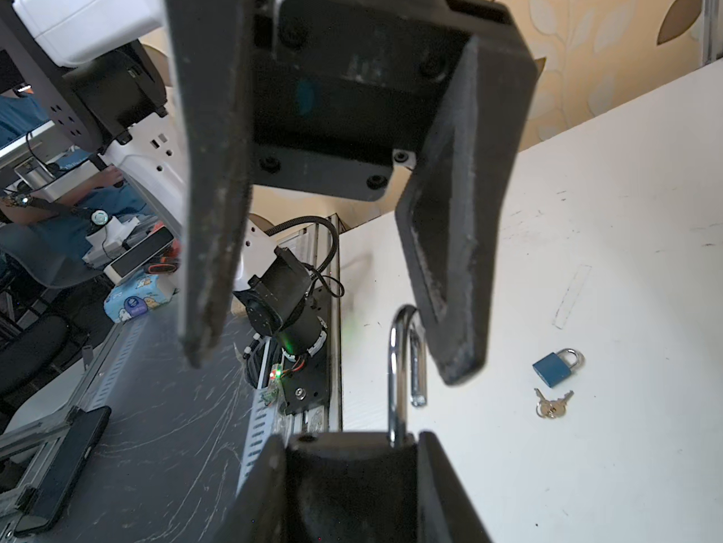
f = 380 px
Q: What distance separates the blue lock at pixel [557, 366] from the camera in cm?
A: Roughly 37.9 cm
Q: Looking at this photo, what's the depth of the spot at [683, 464] in cm?
A: Roughly 29.9 cm
Q: depth from camera for the spot at [578, 229]
(Unit: cm)
A: Roughly 49.1 cm
Q: Checking: how far is the black lock at pixel [349, 495] from the spot at [578, 229] in cm?
A: Roughly 50.0 cm
